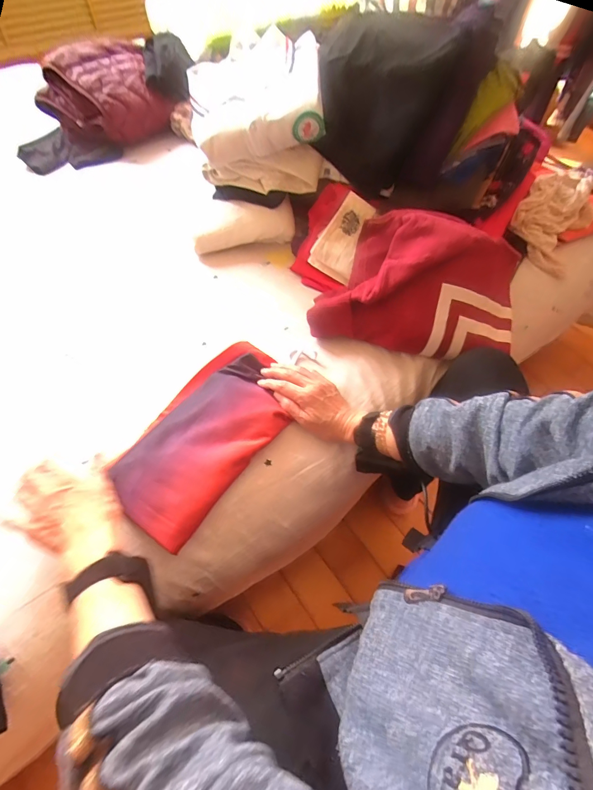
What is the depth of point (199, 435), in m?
0.523
